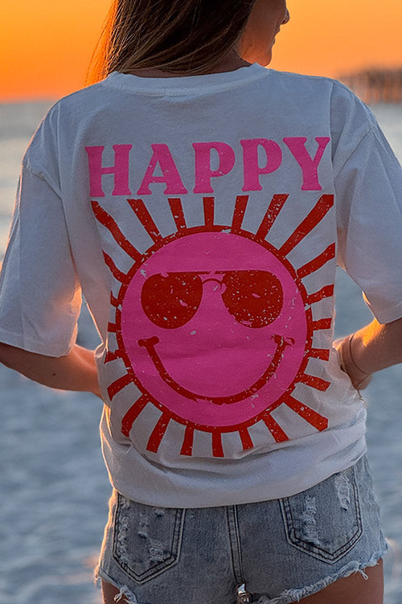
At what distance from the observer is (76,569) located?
412 centimetres

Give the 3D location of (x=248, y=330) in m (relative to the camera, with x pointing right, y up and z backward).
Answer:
(0.07, -0.04, -1.44)

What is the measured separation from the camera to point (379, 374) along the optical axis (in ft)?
23.5

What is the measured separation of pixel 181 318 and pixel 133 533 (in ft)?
1.05

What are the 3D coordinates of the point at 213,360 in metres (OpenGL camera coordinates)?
(0.02, -0.08, -1.44)

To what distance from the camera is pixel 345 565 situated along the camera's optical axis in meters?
1.45

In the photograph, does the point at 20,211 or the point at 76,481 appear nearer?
the point at 20,211

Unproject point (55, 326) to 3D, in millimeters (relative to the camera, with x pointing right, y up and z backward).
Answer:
(-213, -35, -1497)

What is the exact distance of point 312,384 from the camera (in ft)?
4.78

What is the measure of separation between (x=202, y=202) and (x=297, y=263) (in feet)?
0.52

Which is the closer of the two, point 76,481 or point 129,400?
point 129,400

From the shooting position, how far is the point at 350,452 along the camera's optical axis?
1.50 metres

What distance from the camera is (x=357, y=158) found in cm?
138

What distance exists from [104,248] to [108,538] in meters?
0.43

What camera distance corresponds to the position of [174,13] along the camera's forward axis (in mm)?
1426

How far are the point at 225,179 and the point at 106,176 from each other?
0.17m

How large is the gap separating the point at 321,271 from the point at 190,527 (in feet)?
1.32

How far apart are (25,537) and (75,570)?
0.43 metres

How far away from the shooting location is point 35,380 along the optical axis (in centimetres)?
158

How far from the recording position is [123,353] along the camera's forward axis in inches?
58.3
